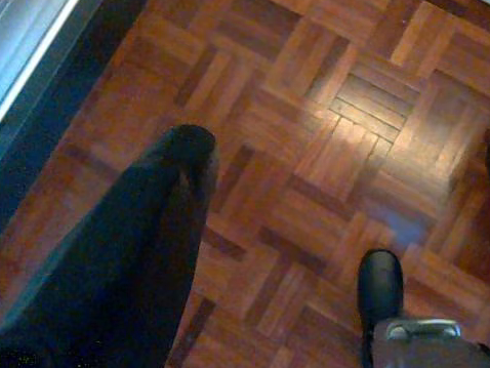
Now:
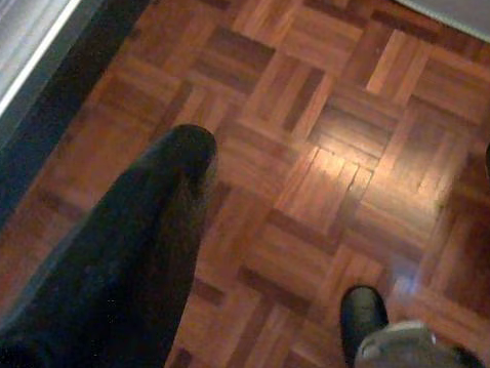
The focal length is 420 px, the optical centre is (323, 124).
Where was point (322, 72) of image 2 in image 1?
[347, 41]
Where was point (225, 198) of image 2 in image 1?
[247, 161]
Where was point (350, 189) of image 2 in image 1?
[369, 158]
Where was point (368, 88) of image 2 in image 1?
[392, 60]
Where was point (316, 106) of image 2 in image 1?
[339, 75]
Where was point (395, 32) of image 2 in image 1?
[423, 3]
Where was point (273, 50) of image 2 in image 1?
[298, 16]
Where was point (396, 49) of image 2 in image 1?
[422, 21]
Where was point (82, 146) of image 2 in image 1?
[109, 103]
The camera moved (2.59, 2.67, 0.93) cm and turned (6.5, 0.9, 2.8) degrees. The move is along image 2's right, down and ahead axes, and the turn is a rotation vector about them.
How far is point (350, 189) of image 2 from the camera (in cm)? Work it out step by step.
Same point in image 1: (369, 158)
Lens distortion: small
Without the rotation = (369, 158) rotated by (-6.5, -0.9, -2.8) degrees = (366, 204)
Parallax in x = 366 - 350 = 16 px
Pixels from centre = 366 - 323 = 43 px
Depth = (focal length * move right - pixels from centre * move ahead) / parallax = (420 * 2.59 - 43 * 0.93) / 16 = (1087.8 - 39.99) / 16 = 1047.81 / 16 = 65.5 cm
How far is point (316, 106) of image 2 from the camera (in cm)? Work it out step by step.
Same point in image 1: (339, 75)
Lens distortion: small
Without the rotation = (339, 75) rotated by (-6.5, -0.9, -2.8) degrees = (331, 122)
Parallax in y = 122 - 106 = 16 px
Pixels from centre = 122 - 124 = -2 px
Depth = (focal length * move down - pixels from centre * move ahead) / parallax = (420 * 2.67 - (-2) * 0.93) / 16 = (1121.4 - (-1.86)) / 16 = 1123.26 / 16 = 70.2 cm
